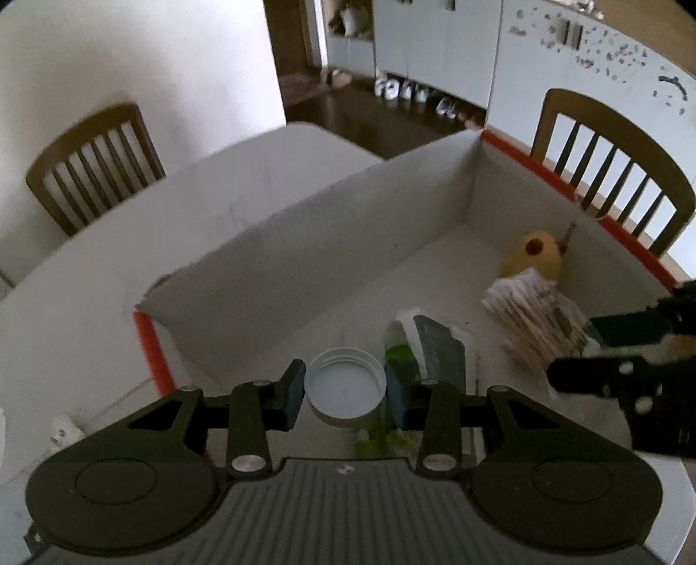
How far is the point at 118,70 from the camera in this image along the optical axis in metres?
0.641

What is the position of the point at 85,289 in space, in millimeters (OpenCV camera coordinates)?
(-315, -1, 303)

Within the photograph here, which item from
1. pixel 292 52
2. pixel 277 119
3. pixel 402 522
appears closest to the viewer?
pixel 402 522

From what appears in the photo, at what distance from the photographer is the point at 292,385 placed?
0.117m

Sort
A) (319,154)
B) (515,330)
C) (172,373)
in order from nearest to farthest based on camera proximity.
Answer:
(172,373)
(515,330)
(319,154)

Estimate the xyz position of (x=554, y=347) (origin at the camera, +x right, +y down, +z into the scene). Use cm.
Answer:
(11.0, 3.0, 14.3)

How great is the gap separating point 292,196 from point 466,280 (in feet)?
0.683

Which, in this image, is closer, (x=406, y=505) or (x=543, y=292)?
(x=406, y=505)

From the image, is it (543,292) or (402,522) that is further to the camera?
(543,292)

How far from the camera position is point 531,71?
120.1 cm

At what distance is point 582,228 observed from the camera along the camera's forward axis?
0.187m

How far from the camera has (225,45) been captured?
31.95 inches

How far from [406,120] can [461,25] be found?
0.778 metres

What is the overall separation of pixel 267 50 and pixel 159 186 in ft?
2.896

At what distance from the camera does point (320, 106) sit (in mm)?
2129

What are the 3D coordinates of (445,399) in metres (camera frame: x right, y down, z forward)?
(0.030, 0.033, 0.091)

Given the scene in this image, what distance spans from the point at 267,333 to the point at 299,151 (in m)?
0.278

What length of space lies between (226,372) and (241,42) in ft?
3.677

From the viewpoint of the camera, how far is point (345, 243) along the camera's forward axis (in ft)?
0.742

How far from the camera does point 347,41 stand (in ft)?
6.819

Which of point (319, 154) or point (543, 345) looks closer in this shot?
point (543, 345)

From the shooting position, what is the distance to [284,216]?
0.178 metres

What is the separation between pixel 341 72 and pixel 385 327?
2745mm
